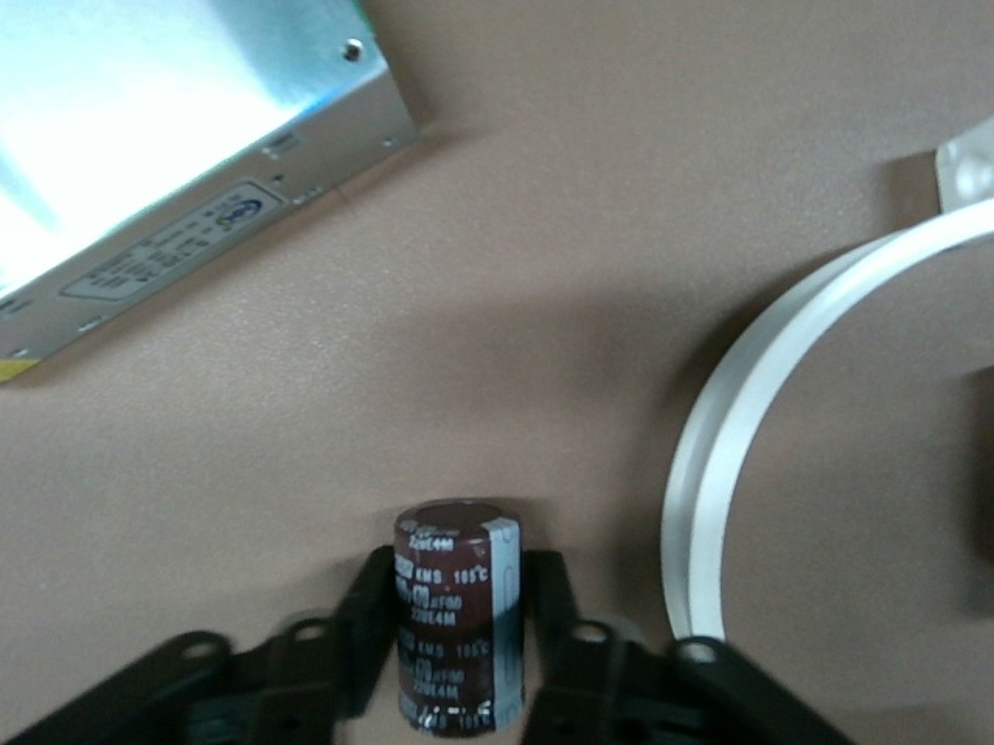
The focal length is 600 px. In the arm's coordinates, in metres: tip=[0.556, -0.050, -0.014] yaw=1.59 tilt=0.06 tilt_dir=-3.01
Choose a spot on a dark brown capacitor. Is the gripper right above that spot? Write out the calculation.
Dark brown capacitor: pixel (451, 613)
Going straight down, the gripper lands at: (464, 606)
Gap right in the picture ≈ 0.000 m
Gap up in the picture ≈ 0.012 m
Picture right, in the arm's axes = (cos(yaw), sin(yaw)) = (cos(1.59), sin(1.59)) = (-0.019, 1.000)
Picture up, in the arm's axes = (-sin(yaw), cos(yaw)) = (-1.000, -0.019)
Move = gap right × picture right + gap up × picture up = 0.000 × (-0.019, 1.000) + 0.012 × (-1.000, -0.019) = (-0.012, 0.000) m
Goal = tip + move = (0.556, -0.050) + (-0.012, 0.000) = (0.544, -0.050) m
Distance to move = √((-0.012)² + 0.000²) = 0.012 m
Lined up (within 0.02 m)? 0.012 < 0.02, so yes
